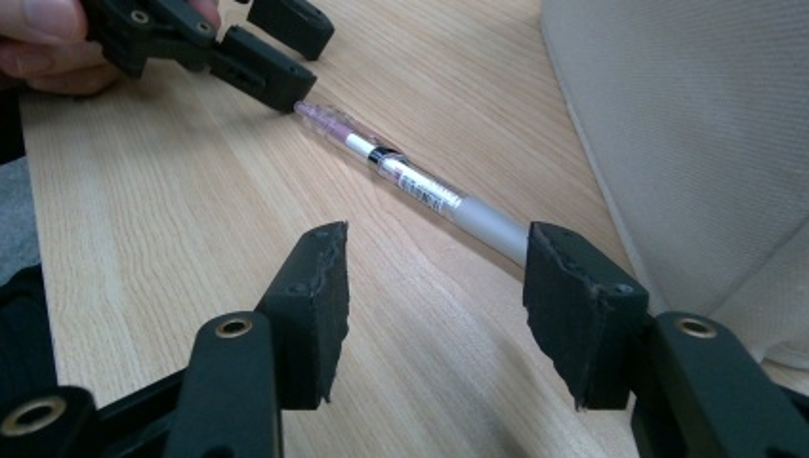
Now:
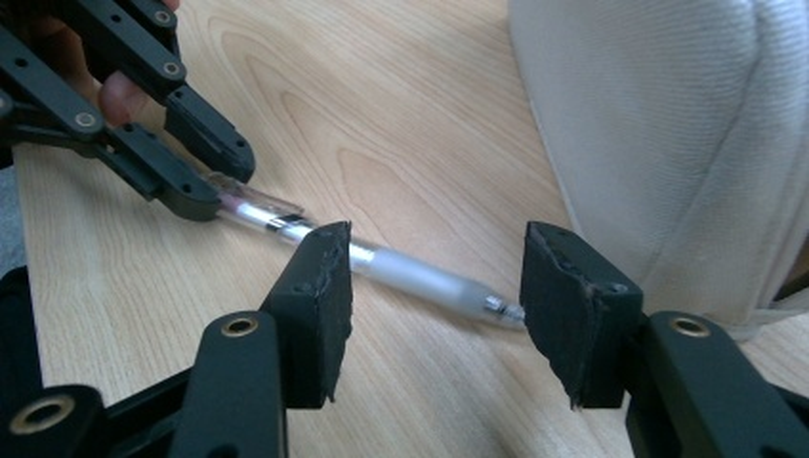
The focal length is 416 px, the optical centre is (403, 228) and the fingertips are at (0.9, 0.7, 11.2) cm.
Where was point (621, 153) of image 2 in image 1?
[700, 167]
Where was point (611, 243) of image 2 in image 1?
[677, 263]
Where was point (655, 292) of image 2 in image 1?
[733, 320]
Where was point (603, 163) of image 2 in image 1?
[672, 175]
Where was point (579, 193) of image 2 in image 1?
[632, 205]
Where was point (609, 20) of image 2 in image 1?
[696, 18]
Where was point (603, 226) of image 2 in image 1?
[667, 243]
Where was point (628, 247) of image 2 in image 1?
[702, 269]
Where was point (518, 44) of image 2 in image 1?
[554, 44]
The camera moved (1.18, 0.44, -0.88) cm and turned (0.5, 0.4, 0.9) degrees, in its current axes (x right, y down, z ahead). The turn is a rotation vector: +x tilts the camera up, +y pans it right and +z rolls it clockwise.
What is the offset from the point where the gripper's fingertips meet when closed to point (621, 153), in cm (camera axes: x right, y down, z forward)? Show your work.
Match in image 1: (700, 167)
Lens distortion: small
With the camera's turn undone = (700, 167) rotated by (-0.5, -0.4, -0.9) degrees = (694, 166)
Shift in x = 694 - 621 = 73 px
Pixels from centre = 694 - 403 = 291 px
Depth = (focal length * move right - pixels from centre * move ahead) / shift = (416 * 1.18 - 291 * (-0.88)) / 73 = (490.88 - (-256.08)) / 73 = 746.96 / 73 = 10.2 cm
Right of the camera = (x - centre x) * depth / focal length = (621 - 403) * 10.2 / 416 = 5.3 cm
Down from the camera = (y - centre y) * depth / focal length = (153 - 228) * 10.2 / 416 = -1.8 cm
Offset = (right, down, depth) - fingertips = (5.3, -1.8, 10.2) - (0.9, 0.7, 11.2) = (4.4, -2.5, -1.0) cm
Is that point where the fingertips would close? no
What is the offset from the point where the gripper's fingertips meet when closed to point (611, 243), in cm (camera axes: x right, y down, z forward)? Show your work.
Match in image 1: (677, 263)
Lens distortion: small
With the camera's turn undone = (677, 263) rotated by (-0.5, -0.4, -0.9) degrees = (674, 262)
Shift in x = 674 - 611 = 63 px
Pixels from centre = 674 - 403 = 271 px
Depth = (focal length * move right - pixels from centre * move ahead) / shift = (416 * 1.18 - 271 * (-0.88)) / 63 = (490.88 - (-238.48)) / 63 = 729.36 / 63 = 11.6 cm
Right of the camera = (x - centre x) * depth / focal length = (611 - 403) * 11.6 / 416 = 5.8 cm
Down from the camera = (y - centre y) * depth / focal length = (243 - 228) * 11.6 / 416 = 0.4 cm
Offset = (right, down, depth) - fingertips = (5.8, 0.4, 11.6) - (0.9, 0.7, 11.2) = (4.9, -0.3, 0.4) cm
Is that point where the fingertips would close? maybe
